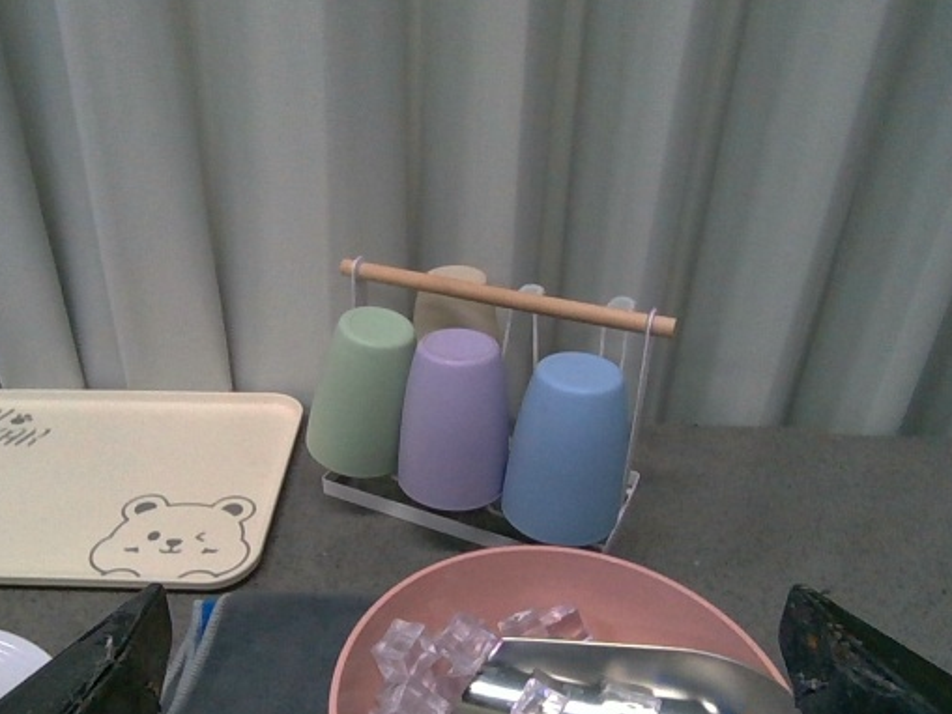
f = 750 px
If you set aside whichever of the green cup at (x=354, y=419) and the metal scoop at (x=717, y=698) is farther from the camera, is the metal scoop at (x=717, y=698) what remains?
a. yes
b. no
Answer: a
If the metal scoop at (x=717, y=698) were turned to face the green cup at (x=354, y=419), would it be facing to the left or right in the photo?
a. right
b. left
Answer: b
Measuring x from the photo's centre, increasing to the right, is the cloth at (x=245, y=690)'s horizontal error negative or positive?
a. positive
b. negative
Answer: b
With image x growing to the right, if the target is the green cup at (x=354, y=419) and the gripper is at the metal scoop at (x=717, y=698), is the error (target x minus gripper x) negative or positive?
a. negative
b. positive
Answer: a
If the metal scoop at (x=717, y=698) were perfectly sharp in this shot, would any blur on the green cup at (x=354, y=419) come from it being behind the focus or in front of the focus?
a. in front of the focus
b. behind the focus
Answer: b
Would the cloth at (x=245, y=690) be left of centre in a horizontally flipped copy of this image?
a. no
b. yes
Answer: a
